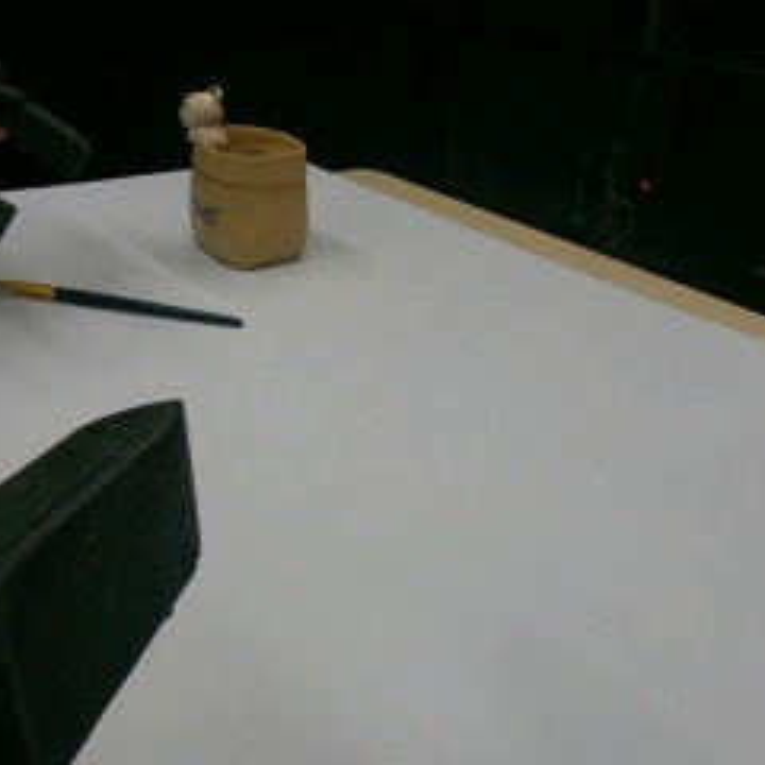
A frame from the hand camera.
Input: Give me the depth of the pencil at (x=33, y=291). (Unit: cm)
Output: It's roughly 39 centimeters from the lens.
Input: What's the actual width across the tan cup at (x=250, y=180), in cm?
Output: Probably around 7 centimeters.
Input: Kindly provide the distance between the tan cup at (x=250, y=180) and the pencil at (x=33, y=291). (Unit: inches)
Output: About 6 inches, straight-line.
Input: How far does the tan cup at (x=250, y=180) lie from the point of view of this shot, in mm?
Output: Close to 431 millimeters.
